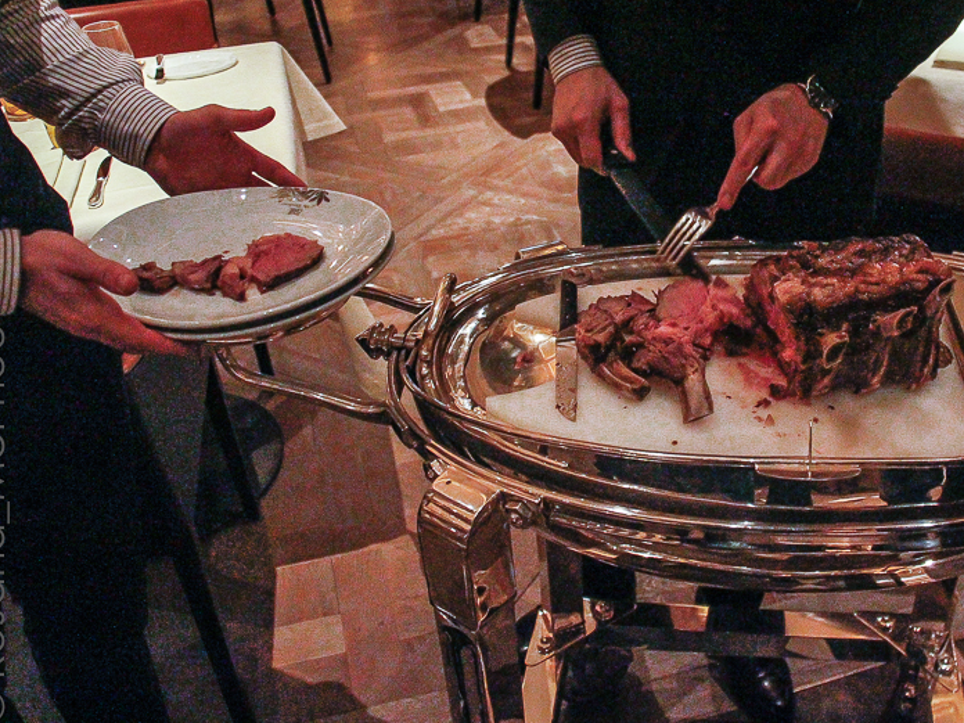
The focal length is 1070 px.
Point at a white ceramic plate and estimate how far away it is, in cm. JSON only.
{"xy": [231, 237], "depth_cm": 99.1}
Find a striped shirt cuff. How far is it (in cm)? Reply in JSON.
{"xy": [133, 123], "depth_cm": 105.5}
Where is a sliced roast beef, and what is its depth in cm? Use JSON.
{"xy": [853, 313], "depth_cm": 85.9}
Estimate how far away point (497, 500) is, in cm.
81.2
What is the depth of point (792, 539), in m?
0.782
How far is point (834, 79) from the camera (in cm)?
101.4
